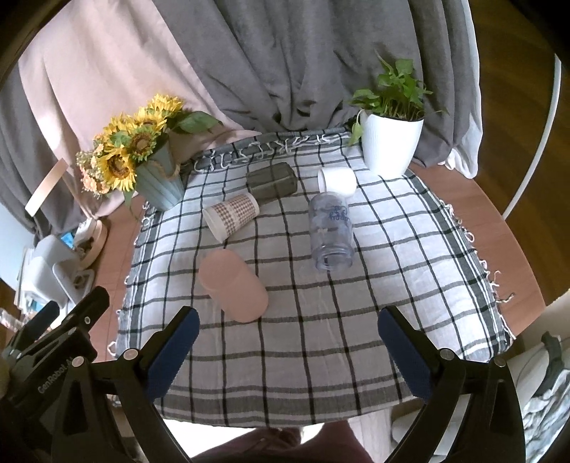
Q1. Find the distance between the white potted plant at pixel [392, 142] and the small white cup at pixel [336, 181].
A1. Measured point to point, the white potted plant at pixel [392, 142] and the small white cup at pixel [336, 181] are 0.147 meters apart.

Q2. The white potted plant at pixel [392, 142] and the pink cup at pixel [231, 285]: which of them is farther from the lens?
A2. Out of the white potted plant at pixel [392, 142] and the pink cup at pixel [231, 285], the one further from the camera is the white potted plant.

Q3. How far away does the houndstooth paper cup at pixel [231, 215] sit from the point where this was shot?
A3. From where the picture was taken, the houndstooth paper cup at pixel [231, 215] is about 0.375 meters away.

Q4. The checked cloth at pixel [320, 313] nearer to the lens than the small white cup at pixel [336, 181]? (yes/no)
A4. Yes.

